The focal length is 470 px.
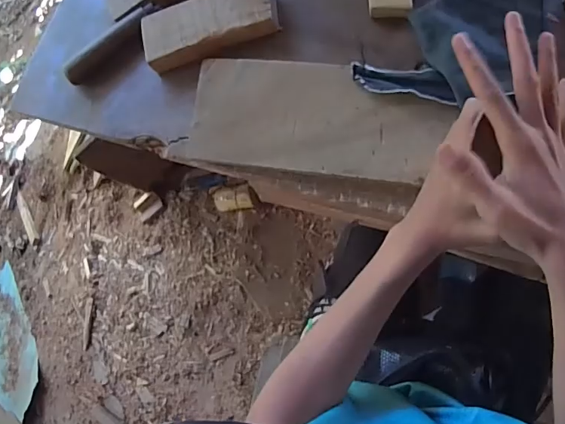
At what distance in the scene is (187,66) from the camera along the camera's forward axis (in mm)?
436

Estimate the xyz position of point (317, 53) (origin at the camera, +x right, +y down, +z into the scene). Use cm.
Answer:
(3.2, -14.8, 41.8)

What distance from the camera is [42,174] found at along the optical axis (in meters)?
1.768

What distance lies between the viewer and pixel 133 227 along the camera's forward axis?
1.317 meters

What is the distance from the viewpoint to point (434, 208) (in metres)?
0.326

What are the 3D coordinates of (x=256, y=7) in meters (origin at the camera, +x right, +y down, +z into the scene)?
(-0.028, -0.196, 0.419)

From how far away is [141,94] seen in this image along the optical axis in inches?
17.88

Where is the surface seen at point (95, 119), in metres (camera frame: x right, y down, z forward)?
(-0.200, -0.093, 0.459)

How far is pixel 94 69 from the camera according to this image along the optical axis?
1.503 ft

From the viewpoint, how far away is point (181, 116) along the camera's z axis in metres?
0.439

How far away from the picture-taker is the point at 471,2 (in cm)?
39.3

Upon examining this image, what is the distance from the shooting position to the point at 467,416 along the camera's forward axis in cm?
36.7
